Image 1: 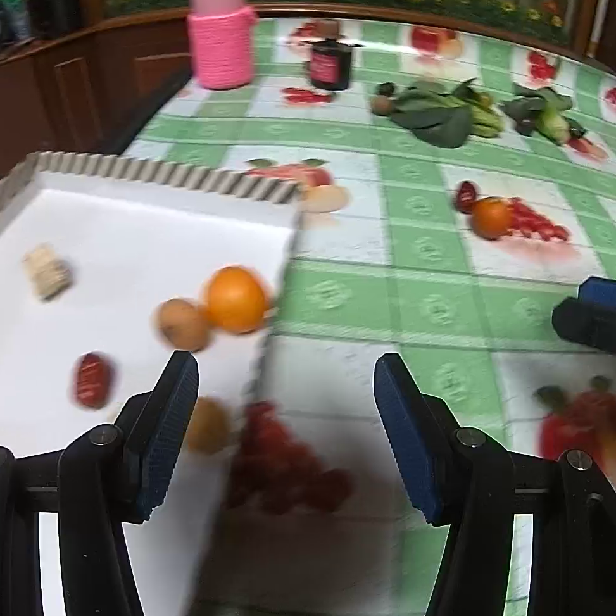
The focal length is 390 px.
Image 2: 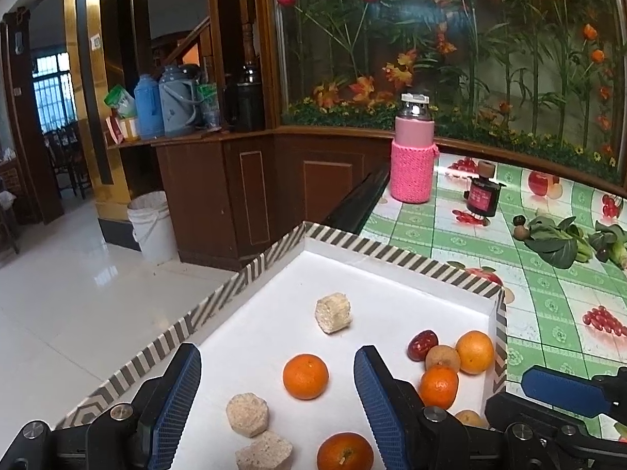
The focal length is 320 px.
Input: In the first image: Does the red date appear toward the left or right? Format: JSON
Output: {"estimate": "left"}
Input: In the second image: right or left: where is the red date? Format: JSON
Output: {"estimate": "right"}
